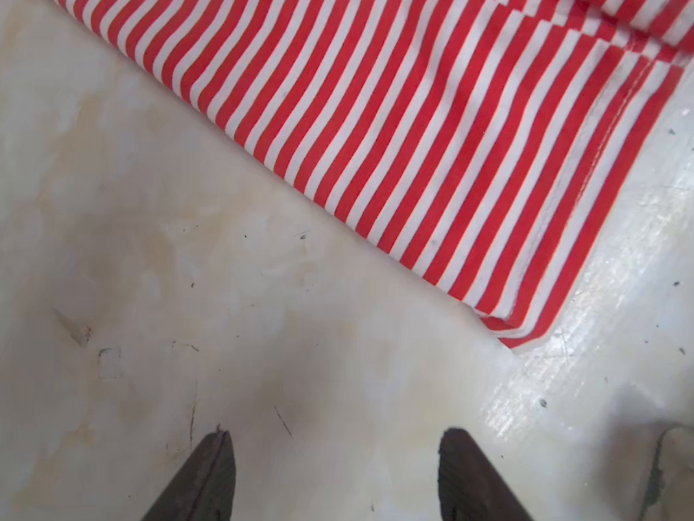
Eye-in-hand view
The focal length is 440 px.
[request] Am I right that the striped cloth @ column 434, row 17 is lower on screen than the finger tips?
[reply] no
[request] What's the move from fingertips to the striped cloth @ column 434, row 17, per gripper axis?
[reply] 1.6 in right, then 3.0 in up, then 4.3 in forward
